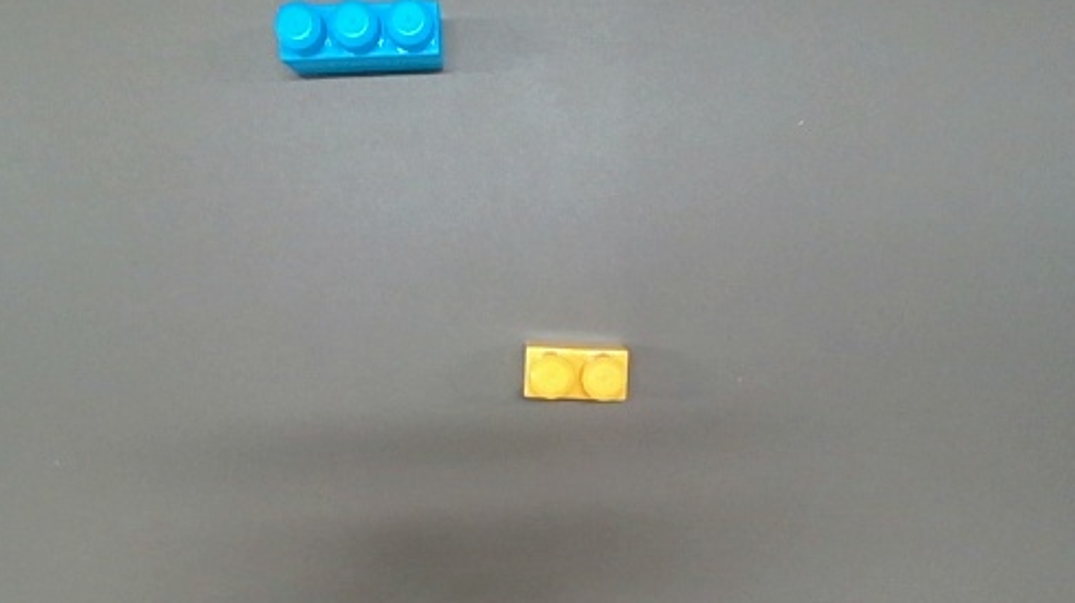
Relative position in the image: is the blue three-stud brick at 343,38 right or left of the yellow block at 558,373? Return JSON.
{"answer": "left"}

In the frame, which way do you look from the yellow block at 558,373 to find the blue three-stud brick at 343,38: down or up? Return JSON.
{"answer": "up"}

